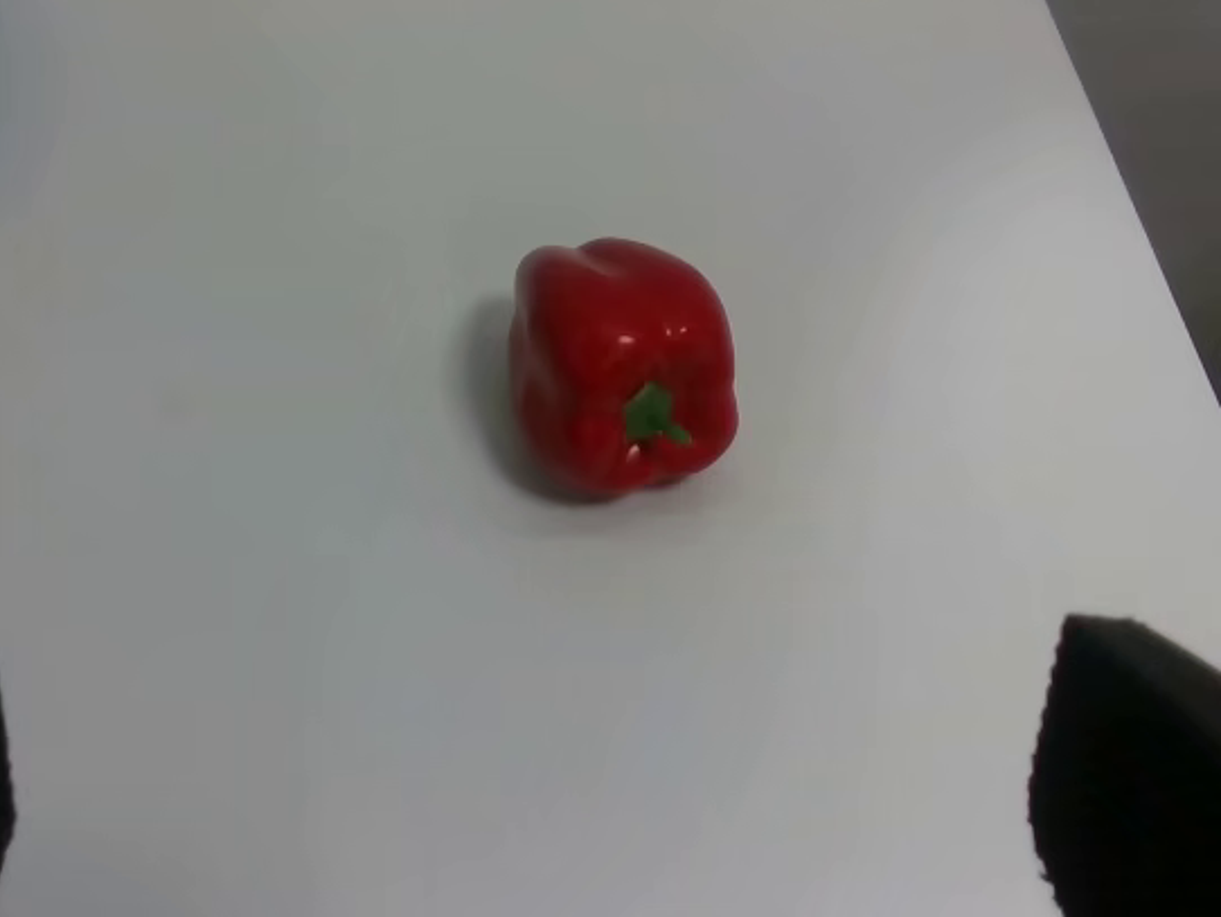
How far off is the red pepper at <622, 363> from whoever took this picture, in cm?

41.9cm.

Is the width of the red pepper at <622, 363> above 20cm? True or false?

False.

